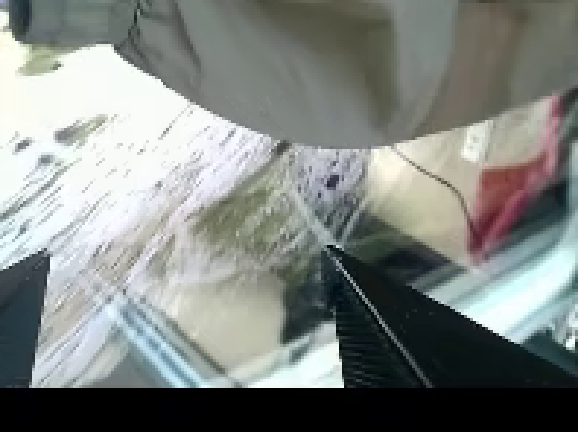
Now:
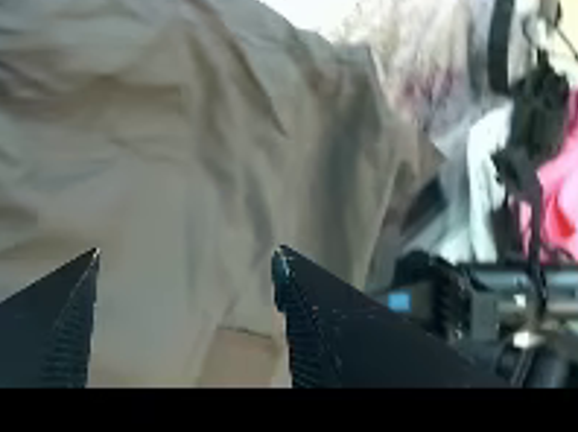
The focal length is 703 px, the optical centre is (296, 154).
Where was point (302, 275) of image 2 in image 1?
on the gripper
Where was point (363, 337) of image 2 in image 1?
on the gripper
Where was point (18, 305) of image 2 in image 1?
on the gripper
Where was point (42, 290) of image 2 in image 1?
on the gripper
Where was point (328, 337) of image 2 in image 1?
on the gripper
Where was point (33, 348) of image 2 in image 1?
on the gripper
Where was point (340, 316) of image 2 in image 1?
on the gripper
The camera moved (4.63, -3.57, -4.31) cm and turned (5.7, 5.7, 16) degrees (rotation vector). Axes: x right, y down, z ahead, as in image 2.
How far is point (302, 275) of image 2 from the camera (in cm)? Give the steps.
Match in image 1: it moves with the camera, so can't triangulate
Estimated depth: about 14.5 cm
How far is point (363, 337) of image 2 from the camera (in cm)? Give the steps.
Match in image 1: it moves with the camera, so can't triangulate
Estimated depth: about 11.6 cm
